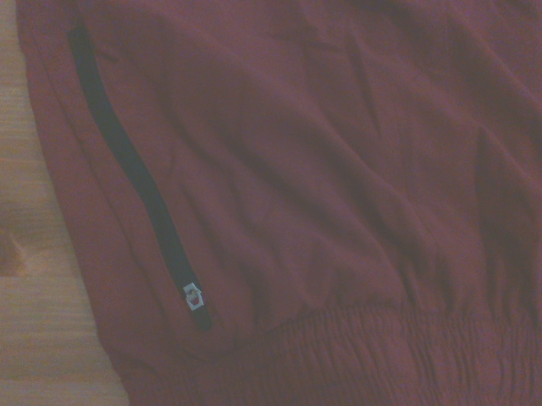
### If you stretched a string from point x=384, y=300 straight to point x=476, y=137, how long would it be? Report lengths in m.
Approximately 0.093 m.

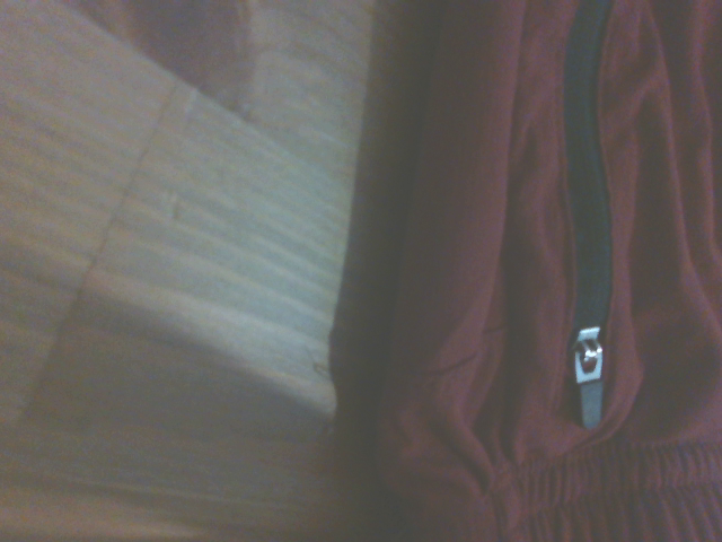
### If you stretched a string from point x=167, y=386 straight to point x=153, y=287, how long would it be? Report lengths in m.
Approximately 0.016 m.

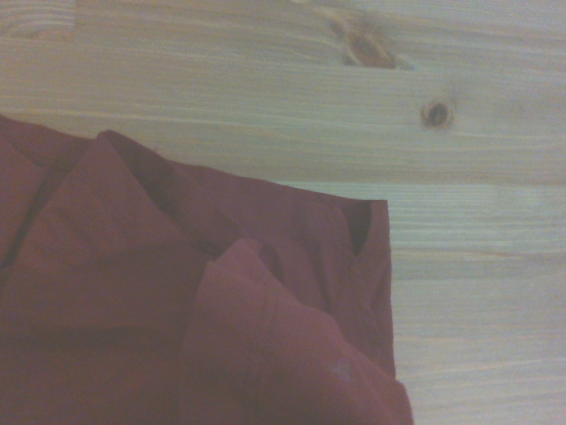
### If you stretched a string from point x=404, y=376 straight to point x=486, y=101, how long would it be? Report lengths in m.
Approximately 0.190 m.

